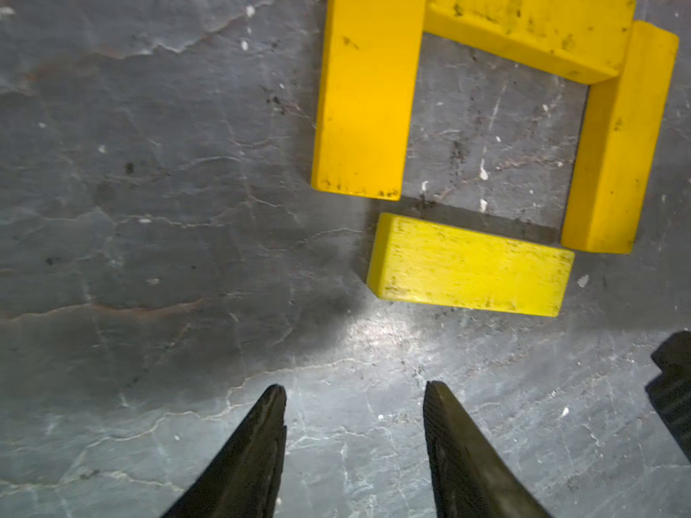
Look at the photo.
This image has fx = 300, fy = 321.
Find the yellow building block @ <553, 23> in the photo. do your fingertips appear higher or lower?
lower
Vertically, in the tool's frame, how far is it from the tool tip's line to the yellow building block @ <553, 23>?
up: 103 millimetres
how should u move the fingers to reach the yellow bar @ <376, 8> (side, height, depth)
right: 6 millimetres, up: 104 millimetres, forward: 48 millimetres
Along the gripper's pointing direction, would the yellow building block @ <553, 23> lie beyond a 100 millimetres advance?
no
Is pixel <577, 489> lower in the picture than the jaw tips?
yes
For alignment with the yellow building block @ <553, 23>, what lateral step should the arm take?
right: 73 millimetres
